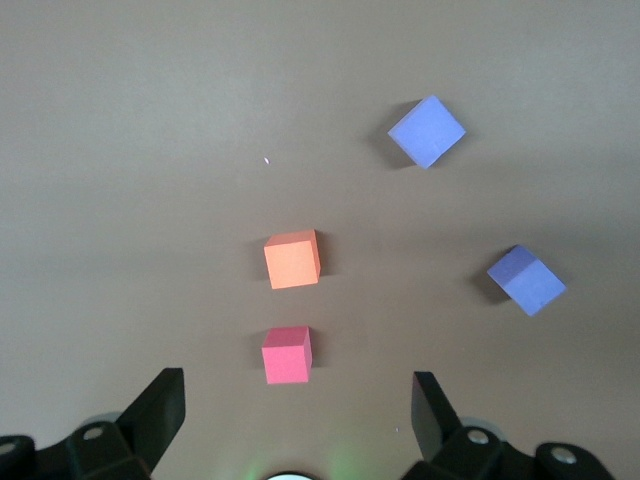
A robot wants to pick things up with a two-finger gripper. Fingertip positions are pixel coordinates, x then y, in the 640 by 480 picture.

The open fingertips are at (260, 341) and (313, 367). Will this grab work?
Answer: Yes

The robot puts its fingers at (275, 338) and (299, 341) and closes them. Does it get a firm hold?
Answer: No

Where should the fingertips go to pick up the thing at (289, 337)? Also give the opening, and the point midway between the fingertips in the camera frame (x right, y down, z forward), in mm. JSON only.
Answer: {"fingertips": [[260, 356], [317, 349]], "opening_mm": 88, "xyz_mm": [-52, 163, 581]}

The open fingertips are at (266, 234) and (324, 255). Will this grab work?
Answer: Yes

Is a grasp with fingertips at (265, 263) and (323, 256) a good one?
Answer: Yes

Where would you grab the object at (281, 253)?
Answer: [[264, 262], [324, 253]]

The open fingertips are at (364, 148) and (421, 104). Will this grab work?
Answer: No

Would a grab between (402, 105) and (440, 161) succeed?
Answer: Yes

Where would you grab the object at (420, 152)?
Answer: [[396, 158], [449, 107]]

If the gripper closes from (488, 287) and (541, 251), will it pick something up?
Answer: Yes

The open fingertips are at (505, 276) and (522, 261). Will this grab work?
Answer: No

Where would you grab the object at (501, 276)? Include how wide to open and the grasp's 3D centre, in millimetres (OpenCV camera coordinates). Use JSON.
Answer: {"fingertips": [[500, 302], [551, 259]], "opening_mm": 86, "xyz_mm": [276, 50, 525]}

